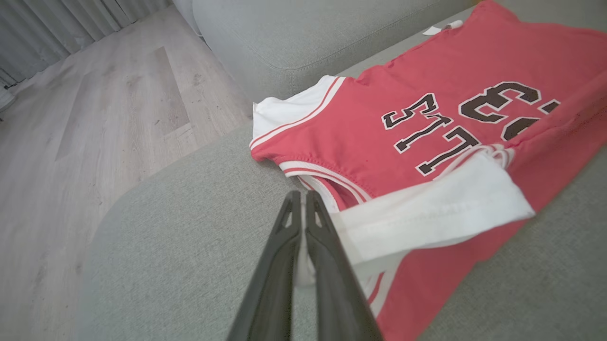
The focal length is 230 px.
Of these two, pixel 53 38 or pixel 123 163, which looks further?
pixel 53 38

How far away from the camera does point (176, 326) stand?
0.604 feet

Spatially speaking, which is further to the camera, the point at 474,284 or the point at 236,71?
the point at 236,71

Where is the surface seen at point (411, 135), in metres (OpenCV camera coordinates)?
(0.104, -0.044, 0.221)

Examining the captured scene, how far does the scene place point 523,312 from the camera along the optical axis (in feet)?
0.450

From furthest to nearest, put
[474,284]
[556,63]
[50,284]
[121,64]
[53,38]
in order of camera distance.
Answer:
[53,38], [121,64], [50,284], [556,63], [474,284]

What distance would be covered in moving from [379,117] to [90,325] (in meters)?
0.358

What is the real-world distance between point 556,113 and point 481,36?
0.608 ft

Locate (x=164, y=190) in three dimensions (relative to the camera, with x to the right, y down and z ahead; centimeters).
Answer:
(-17.7, 1.2, 29.2)

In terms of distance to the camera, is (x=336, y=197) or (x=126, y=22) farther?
(x=126, y=22)

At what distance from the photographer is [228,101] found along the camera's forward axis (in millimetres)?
1058

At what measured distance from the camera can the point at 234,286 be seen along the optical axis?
189mm

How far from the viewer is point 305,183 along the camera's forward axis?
0.734 feet

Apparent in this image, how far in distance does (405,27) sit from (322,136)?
1.387 ft

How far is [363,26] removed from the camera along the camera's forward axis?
474 millimetres

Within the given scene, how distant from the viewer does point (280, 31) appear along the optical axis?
0.522 metres

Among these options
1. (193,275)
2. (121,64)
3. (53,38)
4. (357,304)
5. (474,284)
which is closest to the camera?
(357,304)

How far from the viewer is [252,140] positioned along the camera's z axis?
0.913 feet

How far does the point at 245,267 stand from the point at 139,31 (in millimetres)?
2947

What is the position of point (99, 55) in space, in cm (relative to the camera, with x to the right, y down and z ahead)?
(-189.6, -116.9, 205.4)

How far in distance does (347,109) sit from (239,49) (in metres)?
0.497

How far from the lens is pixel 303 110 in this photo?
0.981 feet

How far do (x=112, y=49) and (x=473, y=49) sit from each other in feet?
9.306
